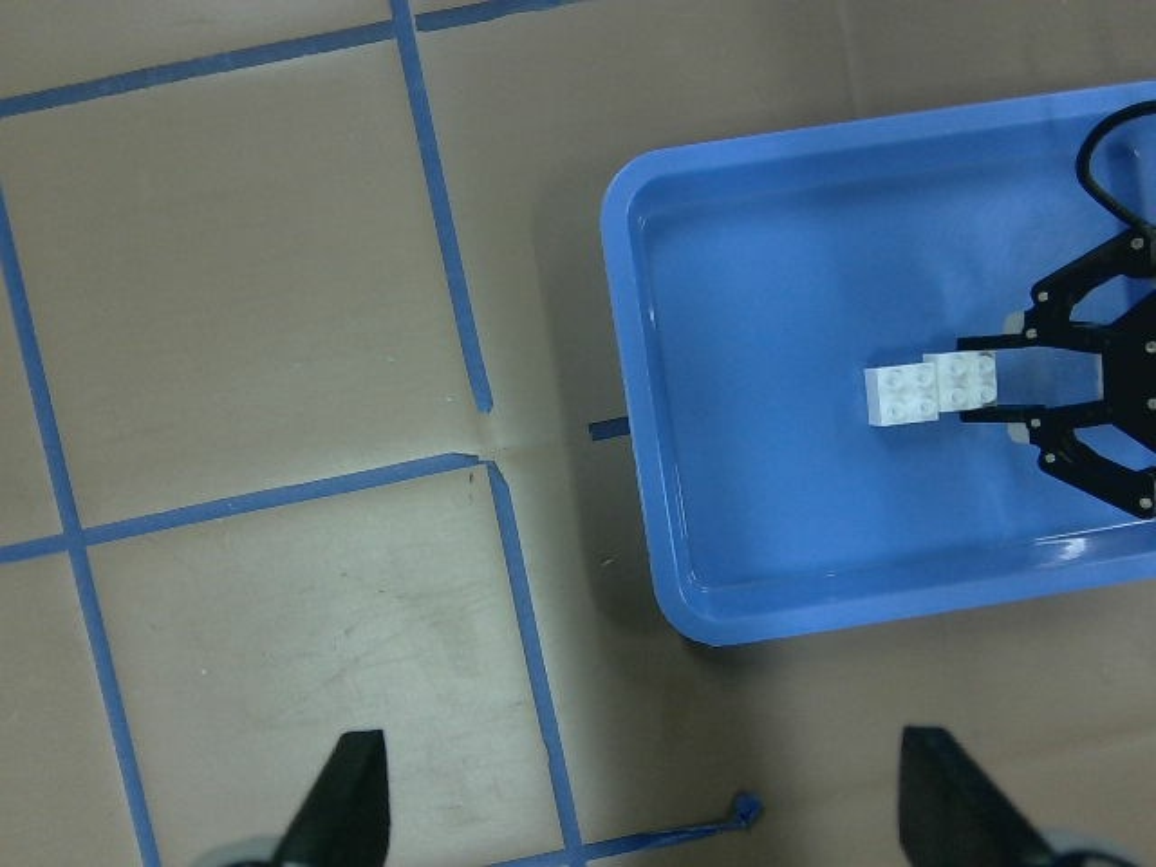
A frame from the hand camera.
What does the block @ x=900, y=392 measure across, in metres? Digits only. 0.036
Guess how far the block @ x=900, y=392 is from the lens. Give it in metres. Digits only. 0.456
